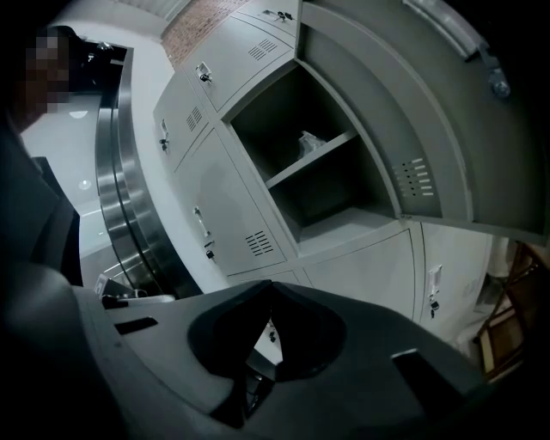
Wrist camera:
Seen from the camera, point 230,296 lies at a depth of 74 millimetres.
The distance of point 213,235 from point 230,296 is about 393 millimetres.
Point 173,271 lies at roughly 356 millimetres from the camera.
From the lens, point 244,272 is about 415 millimetres away.
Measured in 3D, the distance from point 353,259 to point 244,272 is 332 millimetres.
